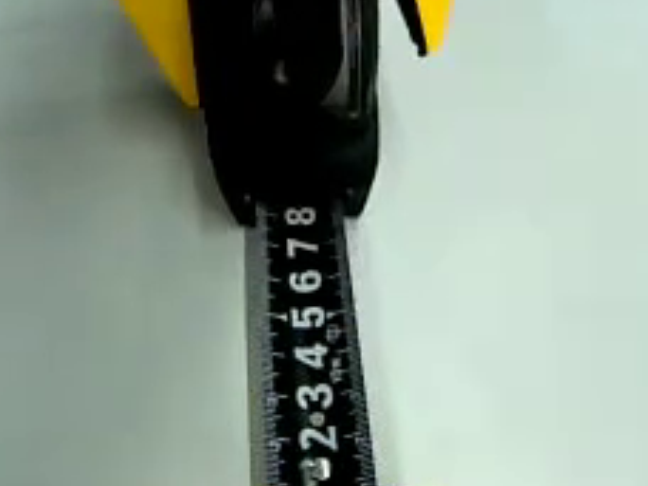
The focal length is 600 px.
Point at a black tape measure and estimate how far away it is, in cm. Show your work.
Location: (314, 402)
Endpoints: (258, 377), (360, 366)
Apparent size = √((360 − 258)² + (377 − 366)²) = 103 px
Actual size ≈ 2.3 cm
Depth = focal length × actual size ÷ apparent size = 600 × 2.3 ÷ 103 = 13.4 cm
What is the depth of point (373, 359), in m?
0.15
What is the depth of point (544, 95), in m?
0.20
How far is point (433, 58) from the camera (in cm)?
21.4
